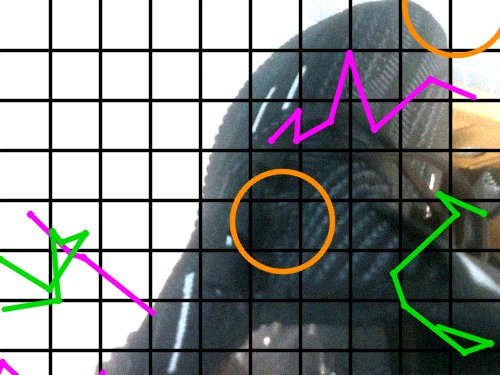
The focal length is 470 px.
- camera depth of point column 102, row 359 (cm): 33.7
